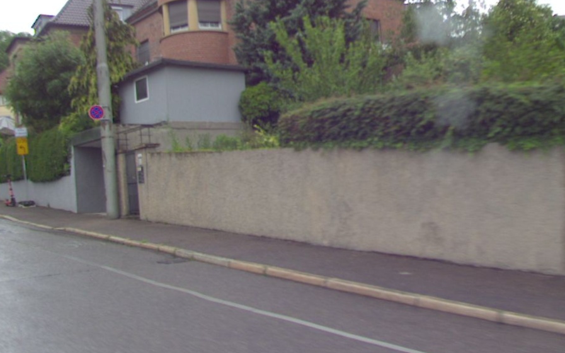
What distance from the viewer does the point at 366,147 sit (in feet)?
35.3

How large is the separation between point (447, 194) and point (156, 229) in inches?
360

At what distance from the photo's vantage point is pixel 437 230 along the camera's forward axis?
9662 millimetres

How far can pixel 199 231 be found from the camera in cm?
1509

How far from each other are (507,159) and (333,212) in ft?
11.4

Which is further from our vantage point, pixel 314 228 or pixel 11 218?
pixel 11 218

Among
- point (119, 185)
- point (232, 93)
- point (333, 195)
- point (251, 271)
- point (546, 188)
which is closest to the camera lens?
point (546, 188)

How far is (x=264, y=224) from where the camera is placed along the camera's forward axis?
13.0 m

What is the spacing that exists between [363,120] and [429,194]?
72.4 inches

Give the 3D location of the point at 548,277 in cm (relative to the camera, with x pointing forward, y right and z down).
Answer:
(839, 366, 135)

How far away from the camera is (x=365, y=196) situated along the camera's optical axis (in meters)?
10.7

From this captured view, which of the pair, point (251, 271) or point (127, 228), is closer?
point (251, 271)

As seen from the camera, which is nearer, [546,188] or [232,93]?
[546,188]

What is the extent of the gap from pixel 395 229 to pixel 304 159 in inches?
101

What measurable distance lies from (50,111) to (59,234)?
918 cm

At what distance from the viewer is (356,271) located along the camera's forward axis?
9.42 m

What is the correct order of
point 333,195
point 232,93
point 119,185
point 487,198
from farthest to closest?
point 232,93 → point 119,185 → point 333,195 → point 487,198

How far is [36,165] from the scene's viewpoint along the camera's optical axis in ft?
79.4

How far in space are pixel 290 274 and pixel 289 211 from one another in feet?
9.41

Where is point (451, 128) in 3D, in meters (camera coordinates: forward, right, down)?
(9.58, 2.62, -0.73)

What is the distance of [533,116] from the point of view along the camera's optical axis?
8.62 meters

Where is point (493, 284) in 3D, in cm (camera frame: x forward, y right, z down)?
(853, 293, 146)

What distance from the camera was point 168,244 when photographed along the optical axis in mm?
13605
